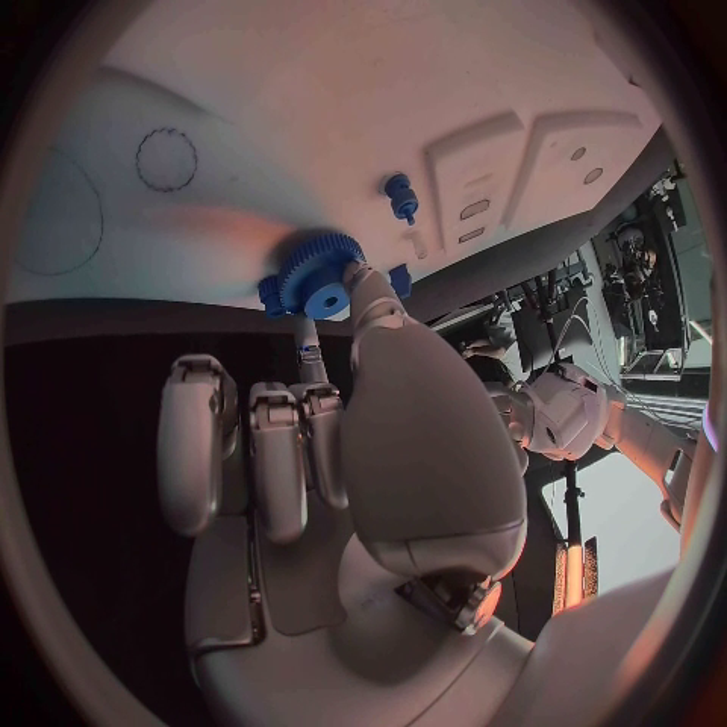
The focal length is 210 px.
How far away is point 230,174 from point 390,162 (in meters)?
0.073

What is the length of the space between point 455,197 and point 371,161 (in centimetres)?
5.9

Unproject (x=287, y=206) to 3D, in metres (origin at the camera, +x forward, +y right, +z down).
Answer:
(0.087, -0.036, -0.063)

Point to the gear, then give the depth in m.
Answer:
(314, 276), 0.124 m

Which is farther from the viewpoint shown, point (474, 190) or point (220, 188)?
point (474, 190)

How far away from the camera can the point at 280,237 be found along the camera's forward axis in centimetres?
10.6

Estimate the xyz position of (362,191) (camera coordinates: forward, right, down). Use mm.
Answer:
(95, 2, -74)

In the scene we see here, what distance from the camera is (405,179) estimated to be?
90 mm

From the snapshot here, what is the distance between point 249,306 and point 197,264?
0.232 ft

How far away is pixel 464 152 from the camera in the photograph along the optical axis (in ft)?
0.231

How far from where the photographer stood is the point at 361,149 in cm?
7.1

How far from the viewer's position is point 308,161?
0.069 metres

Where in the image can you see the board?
(229, 137)

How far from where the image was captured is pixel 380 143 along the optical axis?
70 mm

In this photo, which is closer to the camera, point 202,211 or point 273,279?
point 202,211

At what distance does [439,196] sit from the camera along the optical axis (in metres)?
0.100

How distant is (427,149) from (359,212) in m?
0.049

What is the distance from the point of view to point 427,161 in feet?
0.266
